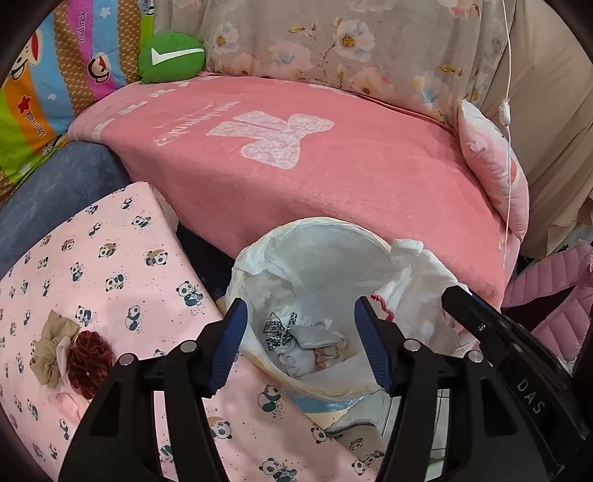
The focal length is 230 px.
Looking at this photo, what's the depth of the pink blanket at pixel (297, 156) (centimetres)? 38.4 cm
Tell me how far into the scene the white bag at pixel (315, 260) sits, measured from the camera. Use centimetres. 38.8 cm
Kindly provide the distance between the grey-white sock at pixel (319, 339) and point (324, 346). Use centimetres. 1.8 cm
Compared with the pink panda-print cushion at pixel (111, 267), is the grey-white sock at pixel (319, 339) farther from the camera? yes
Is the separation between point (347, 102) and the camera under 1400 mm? yes
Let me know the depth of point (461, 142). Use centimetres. 49.3 cm
